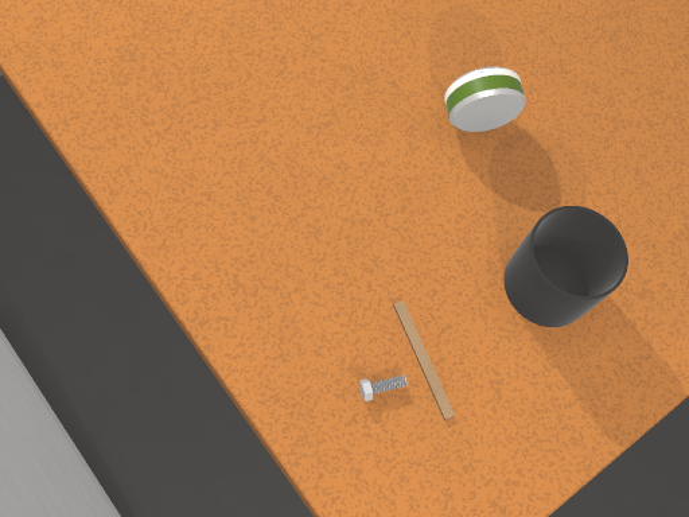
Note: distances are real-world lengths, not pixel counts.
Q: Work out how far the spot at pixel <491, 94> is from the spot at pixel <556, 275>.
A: 20.5 cm.
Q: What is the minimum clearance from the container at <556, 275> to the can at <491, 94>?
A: 14.0 cm.
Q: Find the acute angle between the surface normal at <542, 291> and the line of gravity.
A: 90°.
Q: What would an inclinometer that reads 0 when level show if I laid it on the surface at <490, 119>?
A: 90°.
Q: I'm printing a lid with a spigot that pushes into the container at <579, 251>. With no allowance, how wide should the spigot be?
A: 9.3 cm.
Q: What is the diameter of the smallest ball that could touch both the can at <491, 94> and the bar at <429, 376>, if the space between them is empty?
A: 21.2 cm.
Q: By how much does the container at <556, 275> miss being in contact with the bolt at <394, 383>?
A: 14.5 cm.
